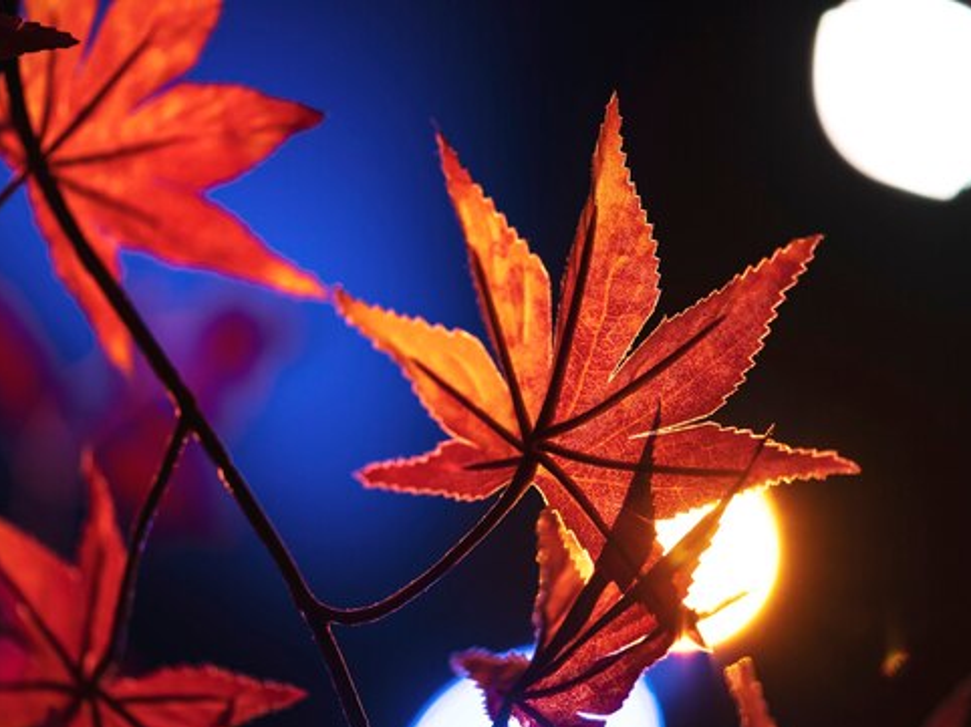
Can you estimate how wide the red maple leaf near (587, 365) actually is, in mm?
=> I'd put it at 65 millimetres.
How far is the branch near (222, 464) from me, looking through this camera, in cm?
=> Looks like 20.6 centimetres.
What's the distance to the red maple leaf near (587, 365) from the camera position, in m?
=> 0.212 metres, roughly.
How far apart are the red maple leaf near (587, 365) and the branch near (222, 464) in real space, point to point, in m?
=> My estimate is 0.047 metres.
